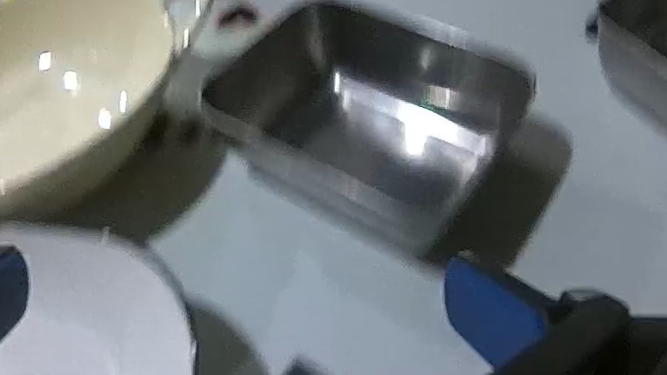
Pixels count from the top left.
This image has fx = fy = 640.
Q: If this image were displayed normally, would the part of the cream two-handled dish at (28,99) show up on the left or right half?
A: left
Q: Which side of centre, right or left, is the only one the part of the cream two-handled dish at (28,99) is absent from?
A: right
